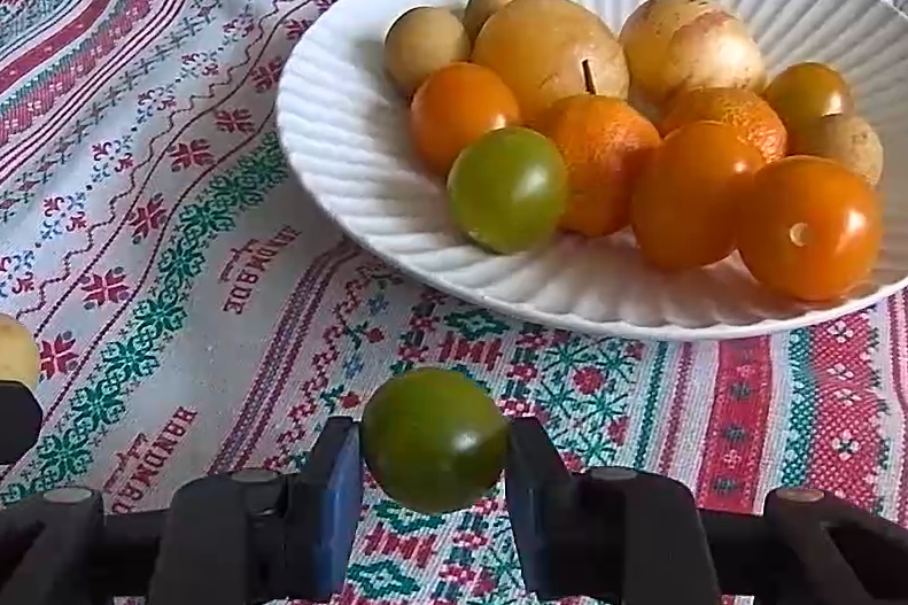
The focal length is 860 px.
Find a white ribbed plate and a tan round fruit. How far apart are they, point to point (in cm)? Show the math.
White ribbed plate: at (339, 105), depth ≈ 25.0 cm
Tan round fruit: at (428, 38), depth ≈ 25.3 cm
Difference in the image plane ≈ 3.4 cm
Depth difference = 25.3 − 25.0 = 0.3 cm
Straight-line distance = √(difference in the image plane² + depth difference²) = √(3.4² + 0.3²) = 3.4 cm
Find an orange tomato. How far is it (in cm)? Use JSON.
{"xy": [812, 224], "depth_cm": 15.9}
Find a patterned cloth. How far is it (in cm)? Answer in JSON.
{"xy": [52, 141], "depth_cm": 30.2}
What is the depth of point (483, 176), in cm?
19.9
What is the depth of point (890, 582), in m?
0.07
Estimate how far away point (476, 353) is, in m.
0.21
